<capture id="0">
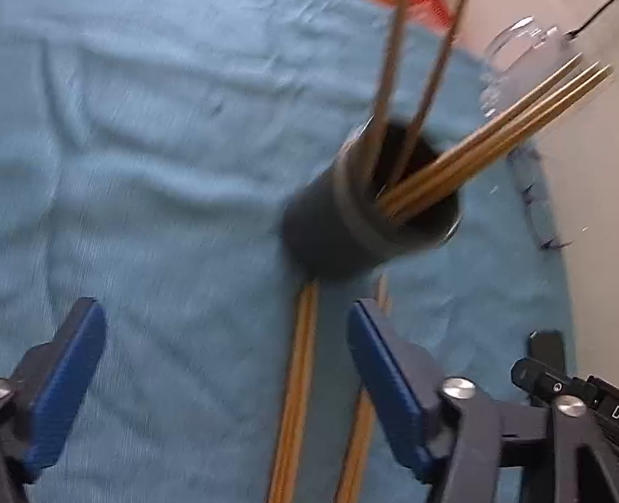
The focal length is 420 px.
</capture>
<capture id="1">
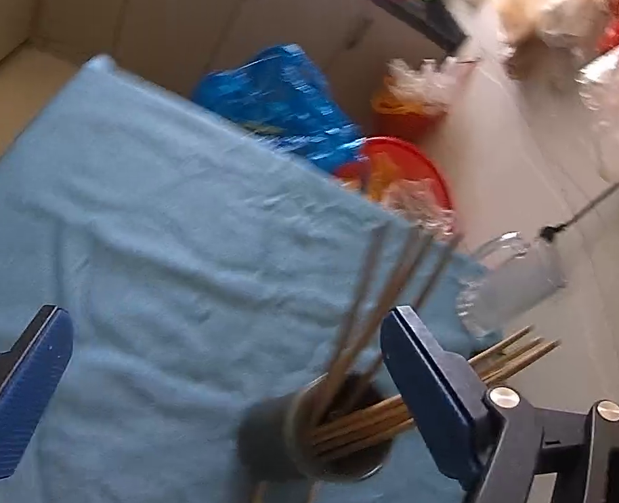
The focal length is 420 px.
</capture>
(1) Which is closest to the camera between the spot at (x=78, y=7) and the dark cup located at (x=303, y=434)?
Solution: The dark cup located at (x=303, y=434)
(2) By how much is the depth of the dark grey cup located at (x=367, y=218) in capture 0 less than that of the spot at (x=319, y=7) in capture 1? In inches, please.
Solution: 36.8 inches
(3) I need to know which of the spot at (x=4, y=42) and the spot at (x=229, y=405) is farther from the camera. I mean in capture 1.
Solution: The spot at (x=4, y=42)
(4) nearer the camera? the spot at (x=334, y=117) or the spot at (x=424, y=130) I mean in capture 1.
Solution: The spot at (x=334, y=117)
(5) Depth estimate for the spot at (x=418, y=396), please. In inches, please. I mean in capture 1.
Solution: 3.9 inches
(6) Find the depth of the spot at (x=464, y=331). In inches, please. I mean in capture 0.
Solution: 14.0 inches
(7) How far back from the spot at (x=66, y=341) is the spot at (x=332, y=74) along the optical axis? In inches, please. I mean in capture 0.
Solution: 11.6 inches
